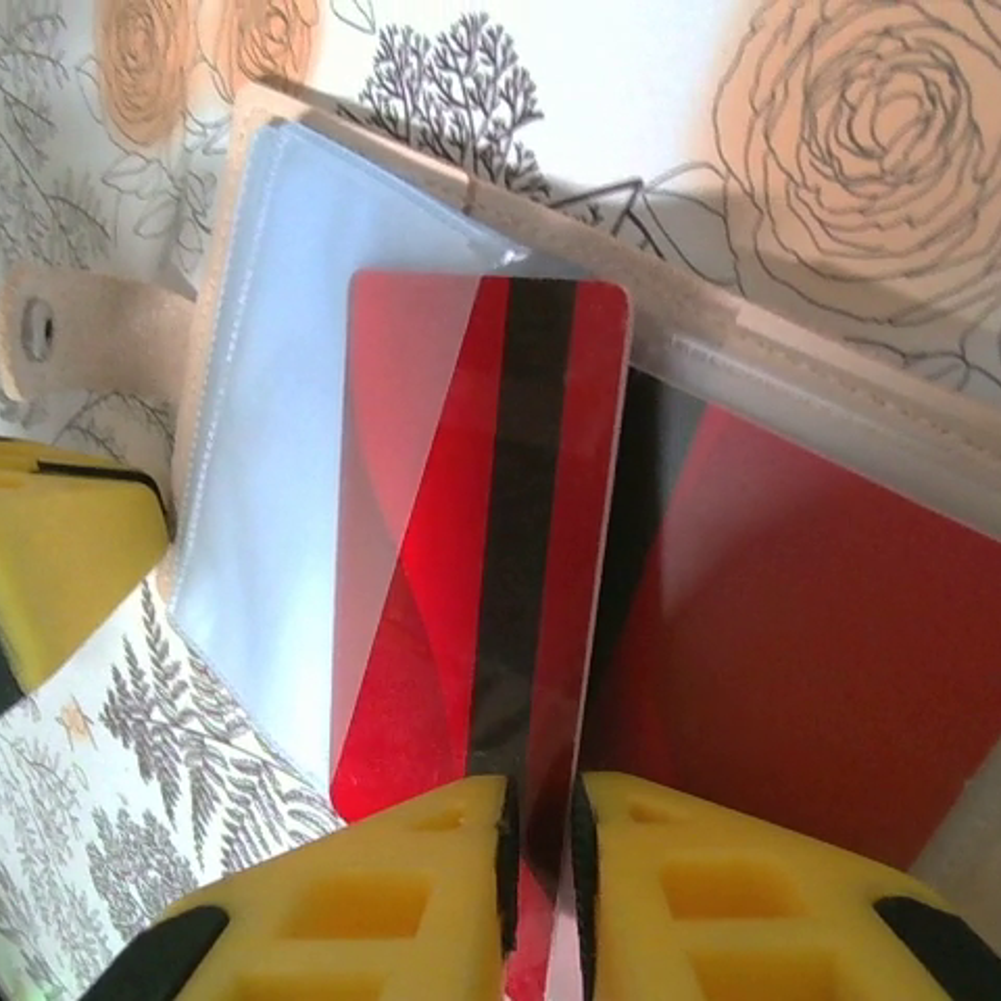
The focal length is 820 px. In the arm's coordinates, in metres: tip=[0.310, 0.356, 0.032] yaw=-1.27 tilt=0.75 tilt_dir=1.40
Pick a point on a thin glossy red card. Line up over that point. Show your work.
Thin glossy red card: at (828, 651)
Going straight down, the gripper lands at: (551, 807)
Offset right in the picture: about 0.027 m
Offset up in the picture: about 0.021 m
Picture right, in the arm's axes = (cos(yaw), sin(yaw)) = (cos(-1.27), sin(-1.27)) = (0.296, -0.955)
Picture up, in the arm's axes = (-sin(yaw), cos(yaw)) = (0.955, 0.296)
Move = offset right * picture right + offset up * picture up = 0.027 * (0.296, -0.955) + 0.021 * (0.955, 0.296) = (0.028, -0.020) m
Target = tip + move = (0.310, 0.356) + (0.028, -0.020) = (0.338, 0.336) m
Distance to move = sqrt(0.028^2 + (-0.020)^2) = 0.034 m
Lined up before moving (within 0.02 m)? 0.034 >= 0.02, so no
